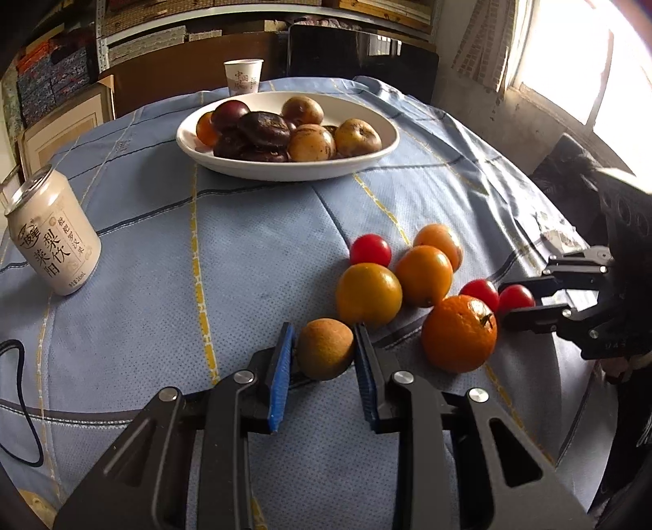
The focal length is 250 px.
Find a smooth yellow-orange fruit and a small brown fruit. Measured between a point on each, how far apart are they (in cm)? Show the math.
Smooth yellow-orange fruit: at (369, 294), depth ≈ 12.2 cm
Small brown fruit: at (325, 354), depth ≈ 10.2 cm
Difference across the image ≈ 3.2 cm
Depth difference = 12.2 - 10.2 = 2.0 cm
Distance = √(difference across the image² + depth difference²) = √(3.2² + 2.0²) = 3.8 cm
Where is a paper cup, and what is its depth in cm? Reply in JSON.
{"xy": [243, 76], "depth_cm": 33.0}
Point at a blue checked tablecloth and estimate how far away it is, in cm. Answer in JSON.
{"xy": [245, 253], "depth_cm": 16.5}
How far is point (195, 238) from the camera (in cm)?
16.8
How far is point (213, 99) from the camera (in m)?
0.39
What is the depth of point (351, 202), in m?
0.21
